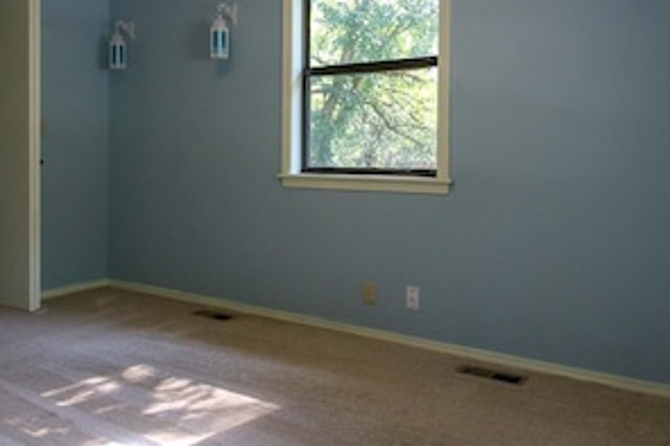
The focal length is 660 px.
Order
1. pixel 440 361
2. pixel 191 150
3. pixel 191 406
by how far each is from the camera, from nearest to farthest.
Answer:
pixel 191 406
pixel 440 361
pixel 191 150

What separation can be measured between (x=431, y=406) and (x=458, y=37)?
5.84 ft

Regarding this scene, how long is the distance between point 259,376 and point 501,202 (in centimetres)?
144

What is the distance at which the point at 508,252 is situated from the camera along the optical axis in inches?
133

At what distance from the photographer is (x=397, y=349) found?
3.61m

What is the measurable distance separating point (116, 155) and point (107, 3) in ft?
3.79

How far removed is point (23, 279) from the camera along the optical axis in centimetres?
405

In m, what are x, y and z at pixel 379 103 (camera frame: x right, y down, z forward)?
(0.24, -0.69, 3.79)

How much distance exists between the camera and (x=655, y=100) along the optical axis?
298 centimetres

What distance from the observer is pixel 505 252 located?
11.1ft

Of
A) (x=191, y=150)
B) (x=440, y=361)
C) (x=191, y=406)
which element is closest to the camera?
(x=191, y=406)

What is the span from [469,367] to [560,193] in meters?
0.93

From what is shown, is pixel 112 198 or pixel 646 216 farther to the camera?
pixel 112 198

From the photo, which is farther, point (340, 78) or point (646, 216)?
point (340, 78)

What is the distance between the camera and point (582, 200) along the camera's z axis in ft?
10.5

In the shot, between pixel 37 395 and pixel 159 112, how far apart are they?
7.71 ft

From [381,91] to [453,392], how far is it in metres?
1.66

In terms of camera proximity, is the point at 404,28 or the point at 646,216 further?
the point at 404,28

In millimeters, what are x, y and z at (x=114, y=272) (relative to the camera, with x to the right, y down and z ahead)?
(-1685, 370, 4911)

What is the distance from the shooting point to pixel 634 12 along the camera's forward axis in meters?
2.98

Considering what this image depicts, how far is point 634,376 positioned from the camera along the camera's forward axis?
3.16m

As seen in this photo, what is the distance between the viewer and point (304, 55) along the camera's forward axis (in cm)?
400

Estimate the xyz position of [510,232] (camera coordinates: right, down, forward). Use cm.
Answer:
(83, 3, 337)
